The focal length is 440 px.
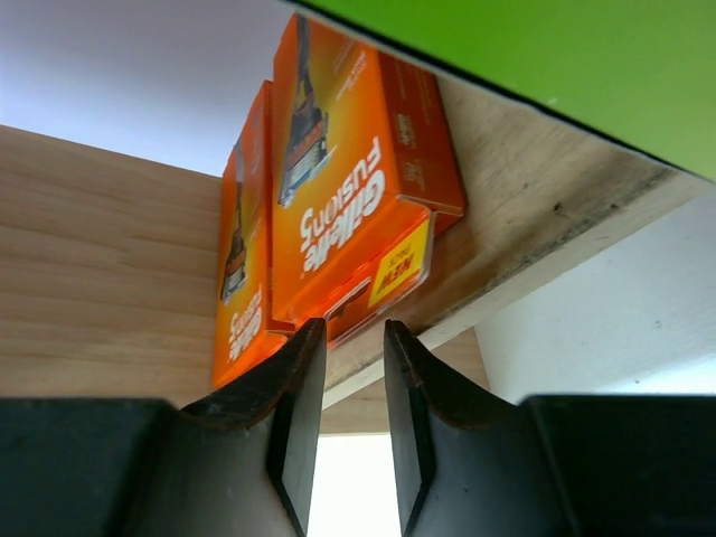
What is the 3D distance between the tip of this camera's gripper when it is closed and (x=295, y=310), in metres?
0.041

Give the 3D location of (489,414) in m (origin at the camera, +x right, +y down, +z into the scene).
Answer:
(0.012, 0.013, 0.039)

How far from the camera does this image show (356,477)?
1.803 ft

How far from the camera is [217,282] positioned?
0.307m

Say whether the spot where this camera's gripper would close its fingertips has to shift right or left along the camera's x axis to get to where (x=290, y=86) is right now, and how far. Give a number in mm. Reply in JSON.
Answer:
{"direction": "left", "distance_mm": 31}

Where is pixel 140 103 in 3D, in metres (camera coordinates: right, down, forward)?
(-0.177, -0.134, 0.359)

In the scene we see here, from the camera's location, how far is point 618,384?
11.49 inches

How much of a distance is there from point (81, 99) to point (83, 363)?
0.225 meters

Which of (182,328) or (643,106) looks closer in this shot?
(643,106)

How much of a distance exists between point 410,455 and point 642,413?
0.050 meters

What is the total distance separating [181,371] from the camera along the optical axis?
26.8 centimetres

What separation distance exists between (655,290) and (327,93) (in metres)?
0.244

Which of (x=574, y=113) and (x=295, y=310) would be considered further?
(x=295, y=310)

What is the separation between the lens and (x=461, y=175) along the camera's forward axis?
0.452 ft

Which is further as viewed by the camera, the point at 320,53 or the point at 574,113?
the point at 320,53

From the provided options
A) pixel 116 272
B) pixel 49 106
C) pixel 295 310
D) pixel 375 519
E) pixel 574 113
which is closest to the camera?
pixel 574 113

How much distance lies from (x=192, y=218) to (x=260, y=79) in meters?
0.125

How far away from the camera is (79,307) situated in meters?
0.257

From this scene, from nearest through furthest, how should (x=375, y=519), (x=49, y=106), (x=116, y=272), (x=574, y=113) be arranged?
(x=574, y=113)
(x=116, y=272)
(x=49, y=106)
(x=375, y=519)

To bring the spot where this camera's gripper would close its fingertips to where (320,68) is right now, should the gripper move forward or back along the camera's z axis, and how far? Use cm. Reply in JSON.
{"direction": "forward", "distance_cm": 4.4}

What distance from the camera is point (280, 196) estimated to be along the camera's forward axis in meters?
0.213

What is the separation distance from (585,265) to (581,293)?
2.1 cm

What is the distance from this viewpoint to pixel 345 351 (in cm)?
18.6

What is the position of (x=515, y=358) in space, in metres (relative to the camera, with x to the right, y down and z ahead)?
(0.134, 0.077, 0.368)

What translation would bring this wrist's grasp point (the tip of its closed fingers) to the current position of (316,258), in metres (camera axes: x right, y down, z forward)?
(-0.012, -0.022, 0.016)

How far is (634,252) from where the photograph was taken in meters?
0.296

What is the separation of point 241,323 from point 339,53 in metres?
0.150
